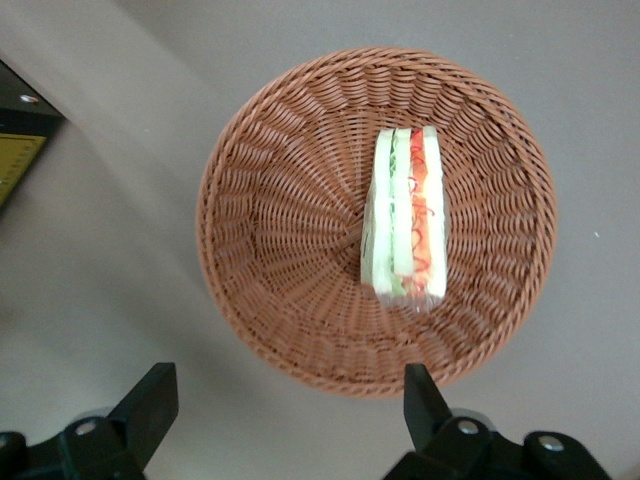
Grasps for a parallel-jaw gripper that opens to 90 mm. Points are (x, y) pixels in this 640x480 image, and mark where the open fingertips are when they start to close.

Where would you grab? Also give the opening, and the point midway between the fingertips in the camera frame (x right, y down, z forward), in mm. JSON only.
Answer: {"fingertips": [[352, 232], [463, 246]], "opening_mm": 78, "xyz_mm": [59, -4, 271]}

